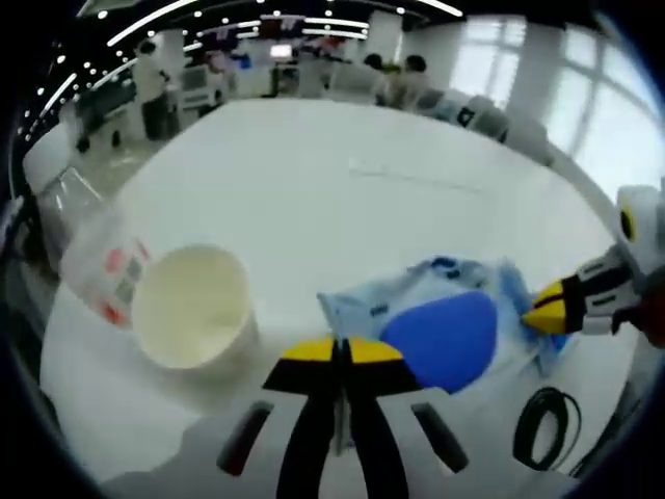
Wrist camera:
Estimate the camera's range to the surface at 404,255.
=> The camera is 0.229m from the surface at 404,255.
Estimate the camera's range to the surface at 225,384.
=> The camera is 0.122m from the surface at 225,384.
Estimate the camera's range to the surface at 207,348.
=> The camera is 0.124m from the surface at 207,348.
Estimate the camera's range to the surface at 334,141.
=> The camera is 0.421m from the surface at 334,141.
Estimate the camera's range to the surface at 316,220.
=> The camera is 0.249m from the surface at 316,220.
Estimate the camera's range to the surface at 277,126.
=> The camera is 0.466m from the surface at 277,126.
